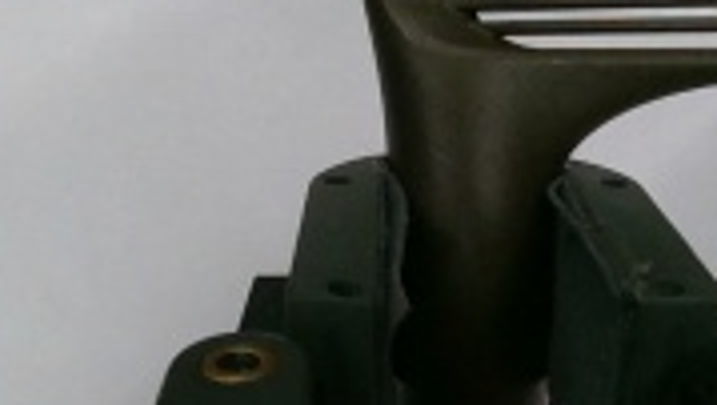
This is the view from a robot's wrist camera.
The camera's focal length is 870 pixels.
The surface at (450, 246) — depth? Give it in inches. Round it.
4 inches
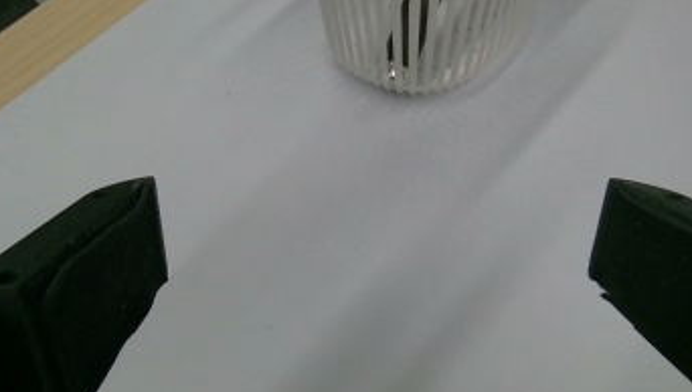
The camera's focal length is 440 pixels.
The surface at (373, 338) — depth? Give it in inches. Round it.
8 inches
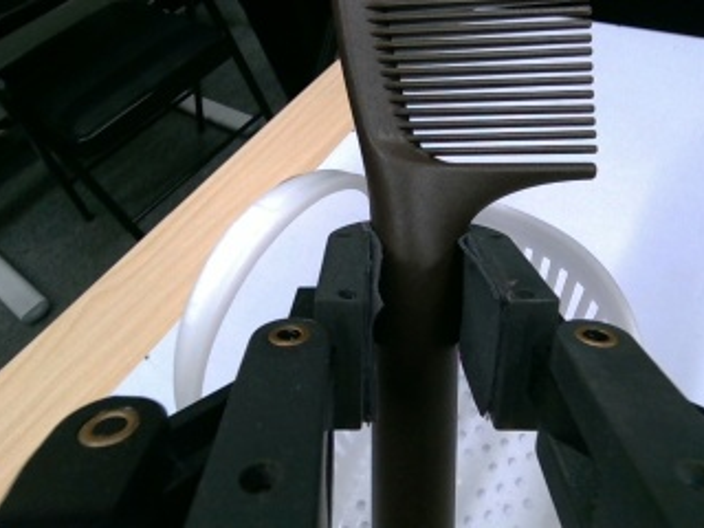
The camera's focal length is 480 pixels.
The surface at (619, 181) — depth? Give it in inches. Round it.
11 inches
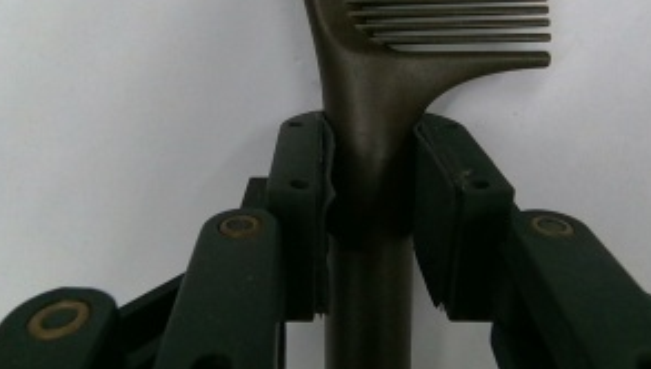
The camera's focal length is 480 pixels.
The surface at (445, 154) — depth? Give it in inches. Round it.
3 inches
